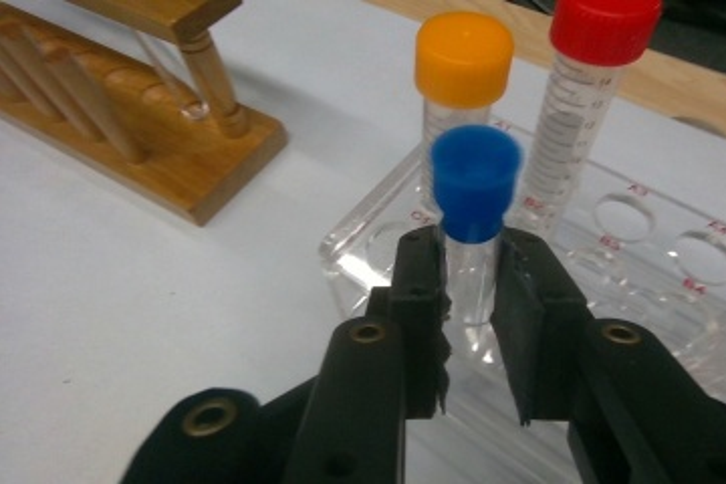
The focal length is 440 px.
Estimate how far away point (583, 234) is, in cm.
12.7
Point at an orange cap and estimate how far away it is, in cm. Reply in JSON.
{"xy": [464, 45], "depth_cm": 8.9}
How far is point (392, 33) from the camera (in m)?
0.30
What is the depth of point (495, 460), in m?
0.16
